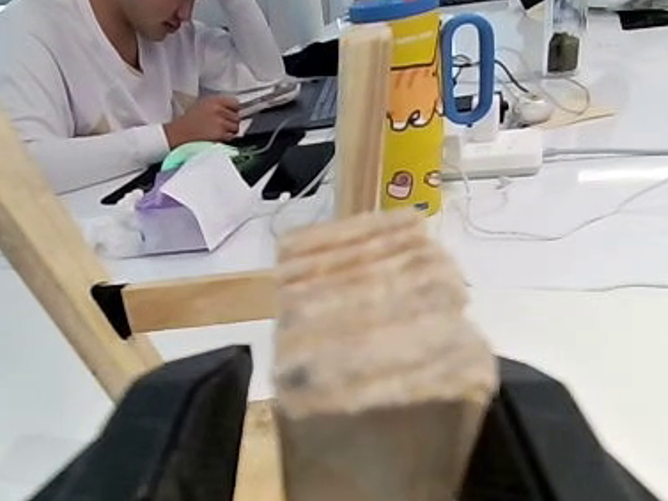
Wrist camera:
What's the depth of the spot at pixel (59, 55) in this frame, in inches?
37.3 in

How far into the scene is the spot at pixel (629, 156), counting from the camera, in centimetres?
64.2 cm

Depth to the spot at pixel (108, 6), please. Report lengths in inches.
40.8 in

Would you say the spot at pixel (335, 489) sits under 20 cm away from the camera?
yes

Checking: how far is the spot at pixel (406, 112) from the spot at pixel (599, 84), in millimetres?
502 mm

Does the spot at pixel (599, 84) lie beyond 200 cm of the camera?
no

